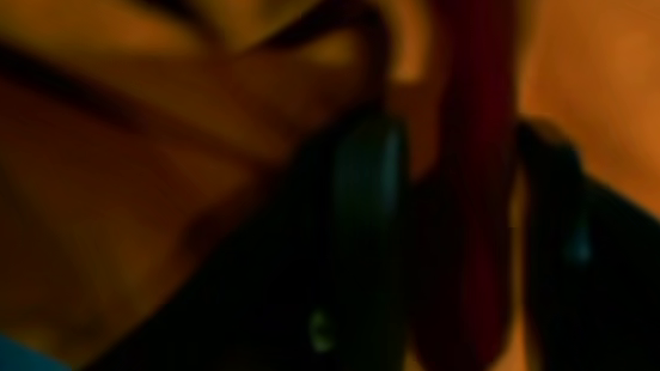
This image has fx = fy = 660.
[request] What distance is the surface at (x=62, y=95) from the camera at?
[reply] Close to 13.3 cm.
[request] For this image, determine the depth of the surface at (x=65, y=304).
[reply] 13.7 cm, roughly.
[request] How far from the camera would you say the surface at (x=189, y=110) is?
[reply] Looks like 12.5 cm.
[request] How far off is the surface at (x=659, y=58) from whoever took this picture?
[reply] It's 12.4 cm away.
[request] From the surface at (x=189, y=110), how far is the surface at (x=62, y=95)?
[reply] Straight line: 2.5 cm.
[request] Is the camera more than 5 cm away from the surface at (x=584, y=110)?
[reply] yes
